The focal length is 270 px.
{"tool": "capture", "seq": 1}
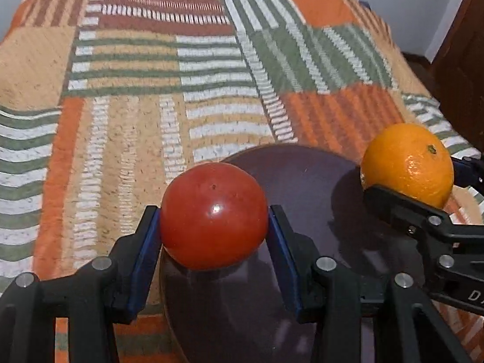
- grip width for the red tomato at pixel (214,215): 0.045 m
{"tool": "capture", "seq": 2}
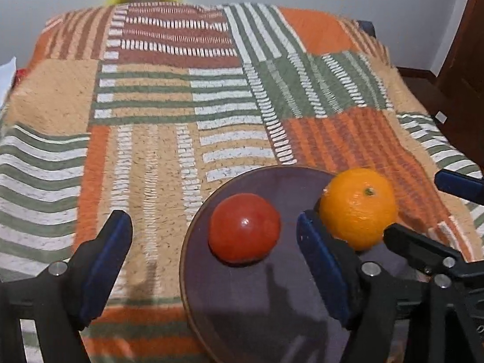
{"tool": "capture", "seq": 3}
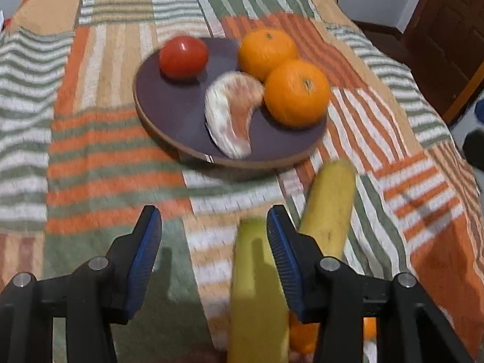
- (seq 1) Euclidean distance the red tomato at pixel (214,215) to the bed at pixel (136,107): 0.172 m
